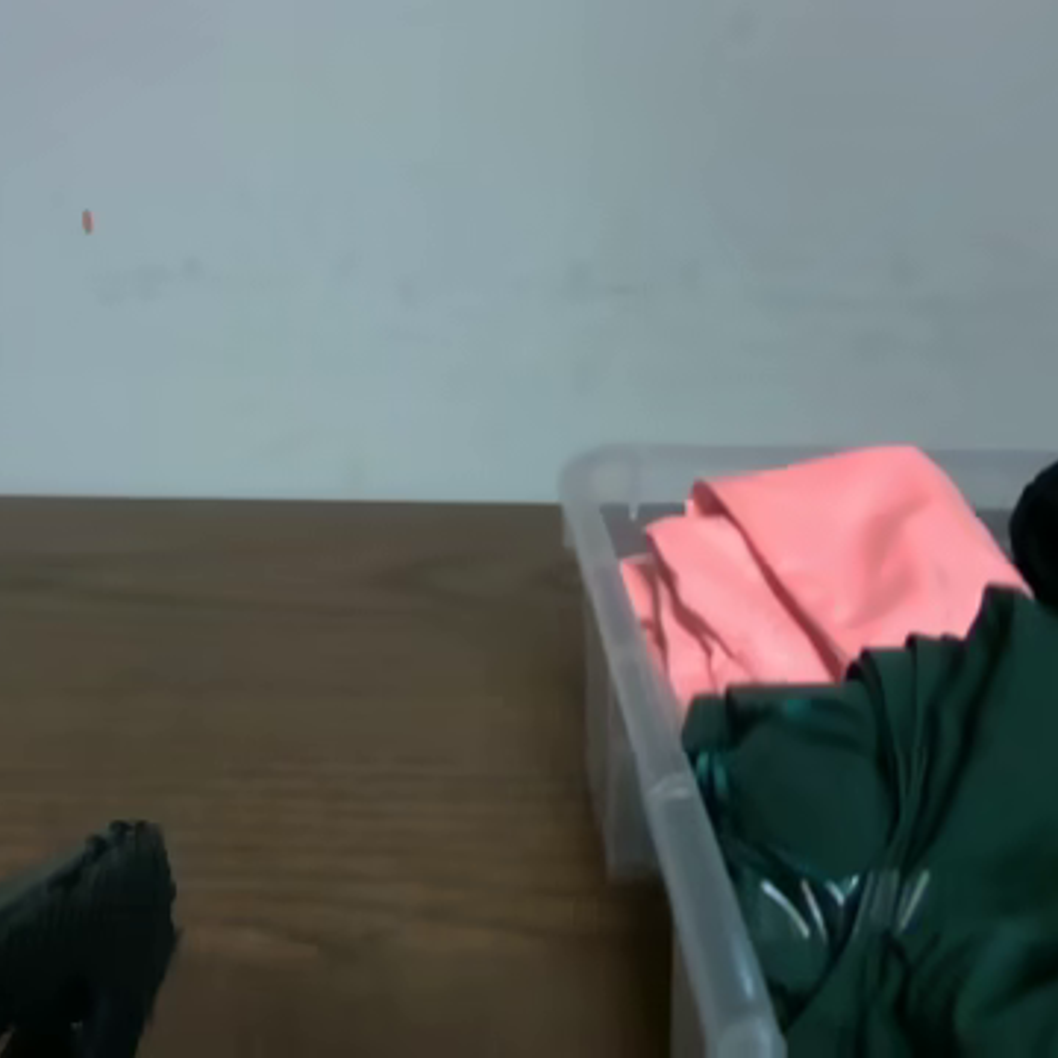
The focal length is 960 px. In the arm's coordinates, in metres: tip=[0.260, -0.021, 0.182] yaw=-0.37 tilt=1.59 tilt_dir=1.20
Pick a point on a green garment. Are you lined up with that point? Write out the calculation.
Green garment: at (909, 783)
Going straight down, the gripper lands: below the picture
Error right in the picture: about 0.076 m
Error up in the picture: about 0.102 m
Picture right, in the arm's axes = (cos(yaw), sin(yaw)) = (cos(-0.37), sin(-0.37)) = (0.932, -0.362)
Picture up, in the arm's axes = (-sin(yaw), cos(yaw)) = (0.362, 0.932)
Move = error right * picture right + error up * picture up = 0.076 * (0.932, -0.362) + 0.102 * (0.362, 0.932) = (0.108, 0.068) m
Target = tip + move = (0.260, -0.021) + (0.108, 0.068) = (0.368, 0.047) m
Distance to move = sqrt(0.108^2 + 0.068^2) = 0.128 m
Lined up (within 0.02 m)? 0.128 >= 0.02, so no
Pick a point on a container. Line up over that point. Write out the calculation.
Container: at (630, 480)
Going straight down, the gripper lands: below the picture
Error right in the picture: about 0.014 m
Error up in the picture: about 0.256 m
Picture right, in the arm's axes = (cos(yaw), sin(yaw)) = (cos(-0.37), sin(-0.37)) = (0.932, -0.362)
Picture up, in the arm's axes = (-sin(yaw), cos(yaw)) = (0.362, 0.932)
Move = error right * picture right + error up * picture up = 0.014 * (0.932, -0.362) + 0.256 * (0.362, 0.932) = (0.106, 0.234) m
Target = tip + move = (0.260, -0.021) + (0.106, 0.234) = (0.366, 0.213) m
Distance to move = sqrt(0.106^2 + 0.234^2) = 0.257 m
Lined up before the move (within 0.02 m)? 0.257 >= 0.02, so no
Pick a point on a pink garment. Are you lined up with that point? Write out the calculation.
Pink garment: at (824, 556)
Going straight down, the gripper lands: below the picture
Error right in the picture: about 0.075 m
Error up in the picture: about 0.204 m
Picture right, in the arm's axes = (cos(yaw), sin(yaw)) = (cos(-0.37), sin(-0.37)) = (0.932, -0.362)
Picture up, in the arm's axes = (-sin(yaw), cos(yaw)) = (0.362, 0.932)
Move = error right * picture right + error up * picture up = 0.075 * (0.932, -0.362) + 0.204 * (0.362, 0.932) = (0.144, 0.163) m
Target = tip + move = (0.260, -0.021) + (0.144, 0.163) = (0.404, 0.142) m
Distance to move = sqrt(0.144^2 + 0.163^2) = 0.217 m
Lined up (within 0.02 m)? 0.217 >= 0.02, so no
